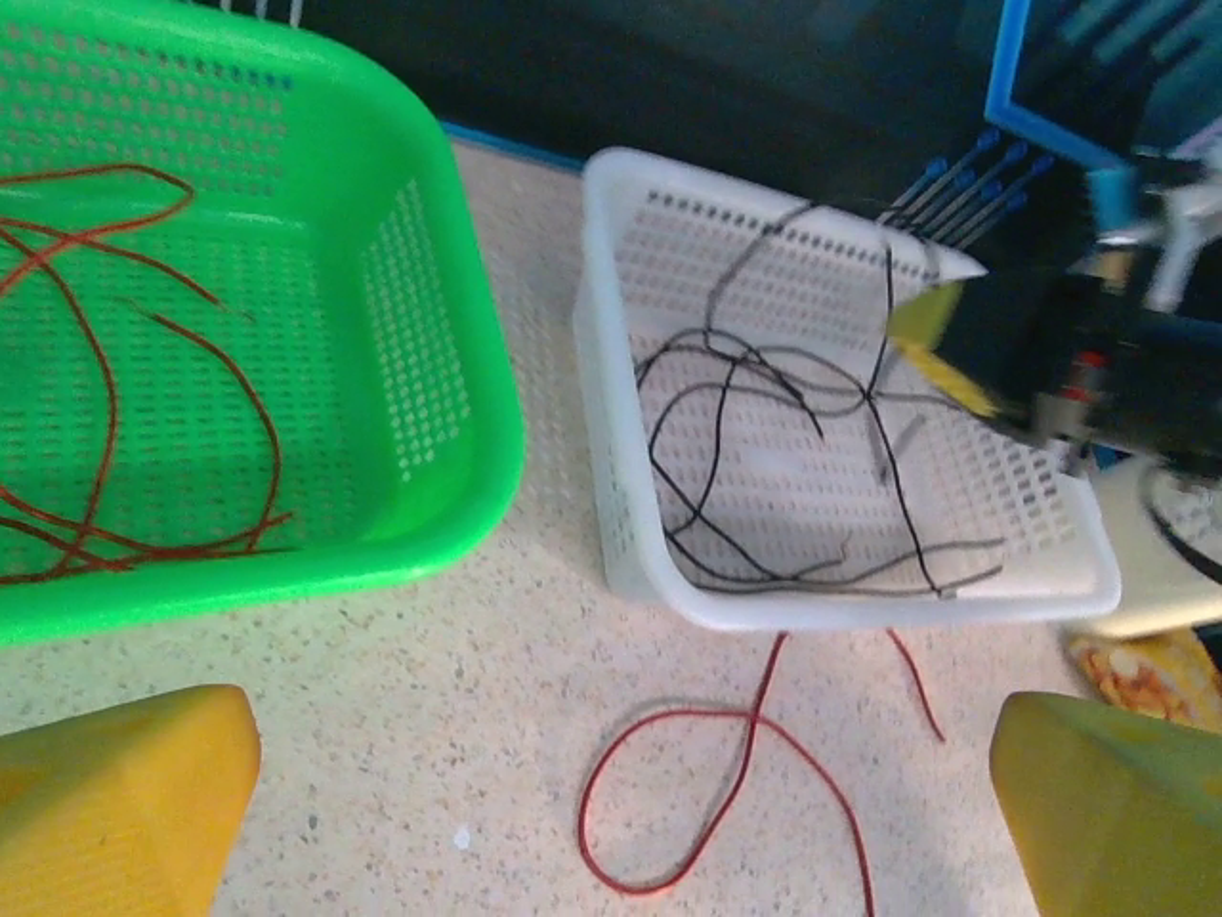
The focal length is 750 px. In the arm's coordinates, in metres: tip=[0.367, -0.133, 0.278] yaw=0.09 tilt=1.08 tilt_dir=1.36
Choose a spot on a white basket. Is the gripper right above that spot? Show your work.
White basket: pixel (799, 497)
Where the gripper would land: (303, 831)
Offset right in the picture ≈ 0.270 m
Offset up in the picture ≈ 0.211 m
Picture right, in the arm's axes = (cos(yaw), sin(yaw)) = (cos(0.09), sin(0.09)) = (0.996, 0.090)
Picture up, in the arm's axes = (-sin(yaw), cos(yaw)) = (-0.090, 0.996)
Move = offset right × picture right + offset up × picture up = 0.270 × (0.996, 0.090) + 0.211 × (-0.090, 0.996) = (0.250, 0.234) m
Target = tip + move = (0.367, -0.133) + (0.250, 0.234) = (0.617, 0.101) m
Length of the move = √(0.250² + 0.234²) = 0.342 m
Lined up (within 0.02 m)? 0.342 ≥ 0.02, so no
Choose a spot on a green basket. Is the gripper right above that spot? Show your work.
Green basket: pixel (329, 234)
Where the gripper would land: (303, 831)
Offset right in the picture ≈ -0.050 m, after correcting for the viewing angle (in raw pixels, the point is right of the landing spot)
Offset up in the picture ≈ 0.287 m
Picture right, in the arm's axes = (cos(yaw), sin(yaw)) = (cos(0.09), sin(0.09)) = (0.996, 0.090)
Picture up, in the arm's axes = (-sin(yaw), cos(yaw)) = (-0.090, 0.996)
Move = offset right × picture right + offset up × picture up = -0.050 × (0.996, 0.090) + 0.287 × (-0.090, 0.996) = (-0.076, 0.281) m
Target = tip + move = (0.367, -0.133) + (-0.076, 0.281) = (0.291, 0.148) m
Length of the move = √((-0.076)² + 0.281²) = 0.291 m
Lined up (within 0.02 m)? 0.291 ≥ 0.02, so no
